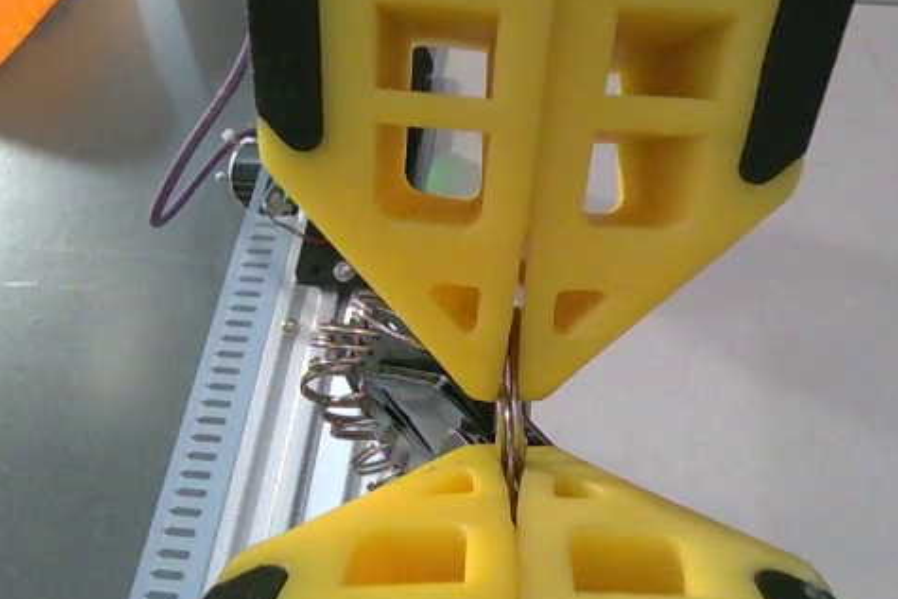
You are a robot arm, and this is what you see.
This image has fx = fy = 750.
Viewed through the wrist-mounted camera, the keys located at column 509, row 424 are displaced vertically from the gripper's boresight by 13 millimeters up.
